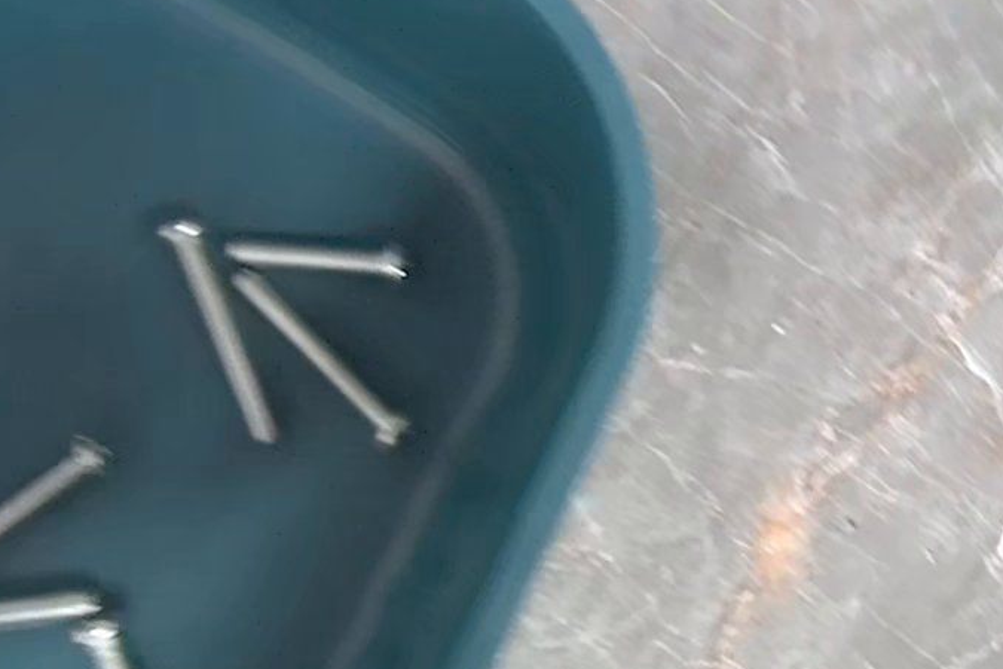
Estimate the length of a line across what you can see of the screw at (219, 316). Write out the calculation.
Actual span ≈ 4.4 cm
Edges: (177, 219), (274, 441)
Span in pixels = √((274 − 177)² + (441 − 219)²) = 242 px
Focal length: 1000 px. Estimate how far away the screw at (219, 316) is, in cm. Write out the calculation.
Distance from the camera = focal length × actual span ÷ span in pixels = 1000 × 4.4 ÷ 242 = 18.2 cm
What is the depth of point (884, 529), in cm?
22.1
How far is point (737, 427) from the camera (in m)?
0.217
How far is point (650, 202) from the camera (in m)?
0.152
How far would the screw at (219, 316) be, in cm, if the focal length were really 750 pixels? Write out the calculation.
Distance from the camera = focal length × actual span ÷ span in pixels = 750 × 4.4 ÷ 242 = 13.6 cm
